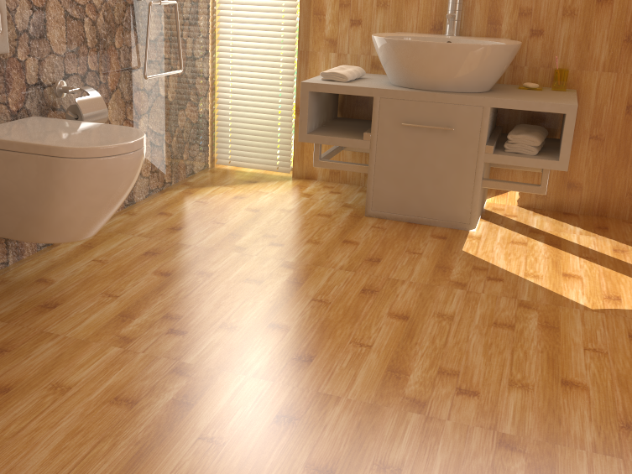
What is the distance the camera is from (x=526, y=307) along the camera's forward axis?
2.47 meters

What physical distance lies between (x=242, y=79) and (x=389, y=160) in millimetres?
1066

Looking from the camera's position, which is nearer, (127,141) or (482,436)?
(482,436)

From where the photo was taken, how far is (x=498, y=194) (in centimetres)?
362

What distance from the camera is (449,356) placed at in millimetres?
2123

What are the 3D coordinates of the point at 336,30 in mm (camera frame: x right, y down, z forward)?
(102, -1008, 3615)

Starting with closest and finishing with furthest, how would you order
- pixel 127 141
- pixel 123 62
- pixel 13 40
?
pixel 127 141
pixel 13 40
pixel 123 62

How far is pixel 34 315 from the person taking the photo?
2.21m

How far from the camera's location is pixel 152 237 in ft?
9.57

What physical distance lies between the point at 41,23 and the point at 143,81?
73cm

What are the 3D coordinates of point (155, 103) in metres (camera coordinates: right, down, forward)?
(-0.72, -0.60, 3.32)

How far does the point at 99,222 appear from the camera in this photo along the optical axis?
2.31 meters

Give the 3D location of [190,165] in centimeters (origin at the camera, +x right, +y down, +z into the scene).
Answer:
(-64, -36, 376)

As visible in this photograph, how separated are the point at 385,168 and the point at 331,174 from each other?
0.65m

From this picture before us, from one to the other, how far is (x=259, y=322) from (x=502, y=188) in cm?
137

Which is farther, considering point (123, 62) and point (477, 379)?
point (123, 62)

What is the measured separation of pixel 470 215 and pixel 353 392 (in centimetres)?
148

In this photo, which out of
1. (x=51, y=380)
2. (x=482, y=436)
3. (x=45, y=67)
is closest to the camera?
(x=482, y=436)

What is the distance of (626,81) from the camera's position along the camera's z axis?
3305mm

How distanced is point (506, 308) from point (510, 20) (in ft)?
5.02

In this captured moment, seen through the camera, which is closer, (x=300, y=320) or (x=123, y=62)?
(x=300, y=320)

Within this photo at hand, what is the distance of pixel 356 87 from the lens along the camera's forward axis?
316cm

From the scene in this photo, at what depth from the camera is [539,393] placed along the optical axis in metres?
1.96
